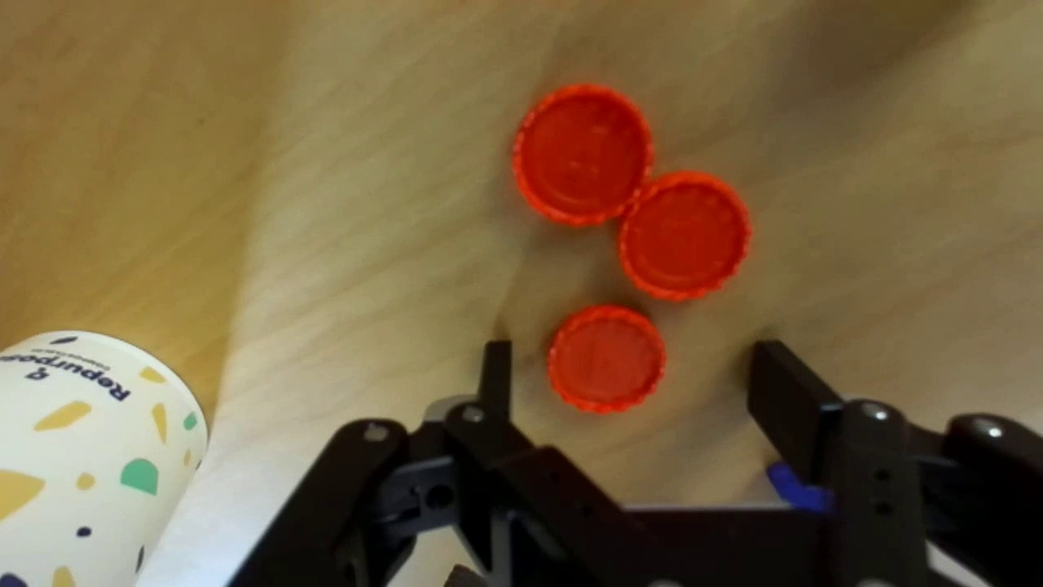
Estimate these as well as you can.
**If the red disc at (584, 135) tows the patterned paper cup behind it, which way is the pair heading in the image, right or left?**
Right.

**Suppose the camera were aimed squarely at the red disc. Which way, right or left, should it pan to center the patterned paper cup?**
Left.

